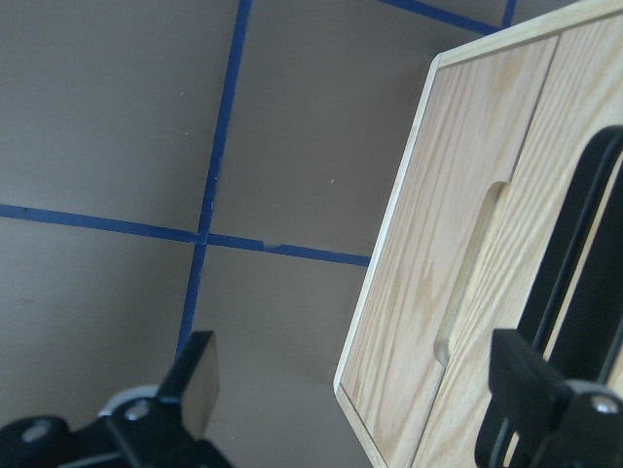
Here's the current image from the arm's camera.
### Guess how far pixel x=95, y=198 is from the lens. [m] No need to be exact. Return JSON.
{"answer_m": 0.37}

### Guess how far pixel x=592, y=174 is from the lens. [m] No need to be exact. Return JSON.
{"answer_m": 0.18}

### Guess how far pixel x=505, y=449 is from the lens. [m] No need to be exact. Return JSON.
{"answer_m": 0.19}

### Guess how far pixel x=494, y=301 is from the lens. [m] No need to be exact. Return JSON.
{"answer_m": 0.26}

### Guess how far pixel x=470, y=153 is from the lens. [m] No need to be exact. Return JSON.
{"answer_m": 0.32}

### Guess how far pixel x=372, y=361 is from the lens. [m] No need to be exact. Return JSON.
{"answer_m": 0.39}

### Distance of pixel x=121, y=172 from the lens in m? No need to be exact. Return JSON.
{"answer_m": 0.37}

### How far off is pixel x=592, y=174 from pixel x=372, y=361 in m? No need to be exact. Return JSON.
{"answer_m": 0.26}

